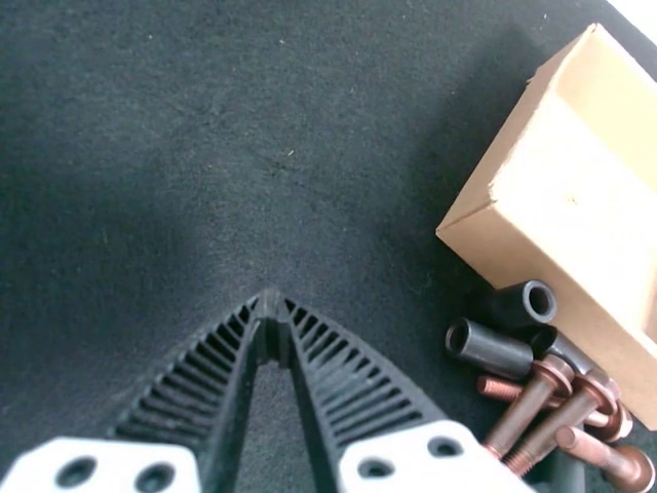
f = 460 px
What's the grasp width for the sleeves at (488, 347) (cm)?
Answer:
Somewhere near 1.6 centimeters.
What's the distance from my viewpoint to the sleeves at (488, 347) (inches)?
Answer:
The camera is 7.2 inches from the sleeves at (488, 347).
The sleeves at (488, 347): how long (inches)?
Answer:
Around 1.4 inches, longest side.
